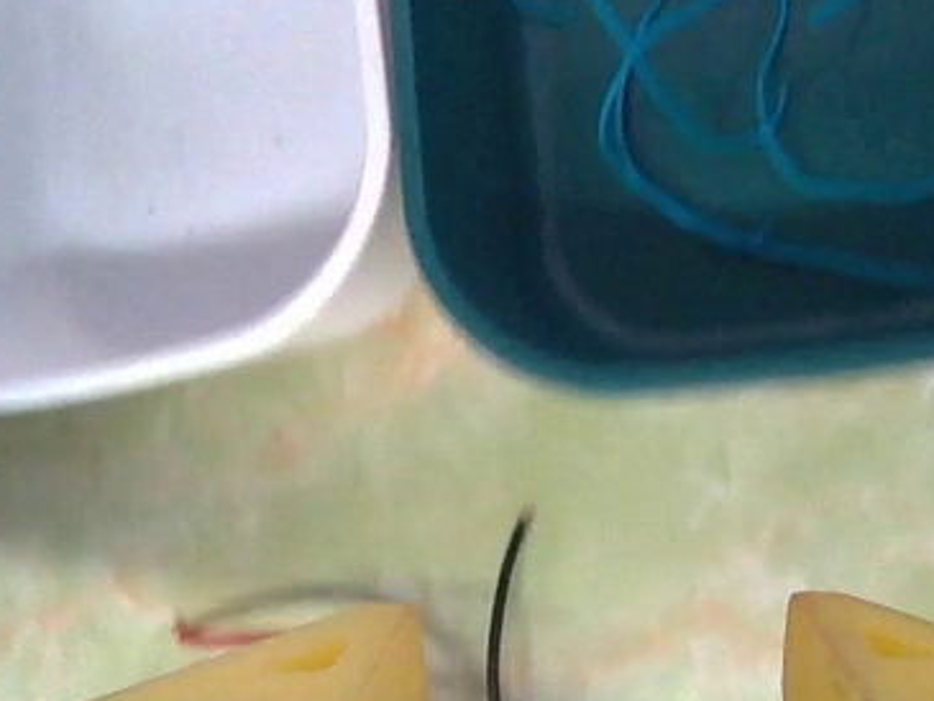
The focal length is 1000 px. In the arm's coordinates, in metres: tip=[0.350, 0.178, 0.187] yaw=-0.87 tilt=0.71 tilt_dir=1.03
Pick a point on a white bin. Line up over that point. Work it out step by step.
White bin: pixel (90, 26)
Going straight down, the gripper lands at: (788, 547)
Offset right in the picture ≈ -0.220 m
Offset up in the picture ≈ 0.172 m
Picture right, in the arm's axes = (cos(yaw), sin(yaw)) = (cos(-0.87), sin(-0.87)) = (0.645, -0.764)
Picture up, in the arm's axes = (-sin(yaw), cos(yaw)) = (0.764, 0.645)
Move = offset right × picture right + offset up × picture up = -0.220 × (0.645, -0.764) + 0.172 × (0.764, 0.645) = (-0.010, 0.279) m
Goal = tip + move = (0.350, 0.178) + (-0.010, 0.279) = (0.340, 0.457) m
Distance to move = √((-0.010)² + 0.279²) = 0.279 m
Lined up before the move (within 0.02 m)? 0.279 ≥ 0.02, so no
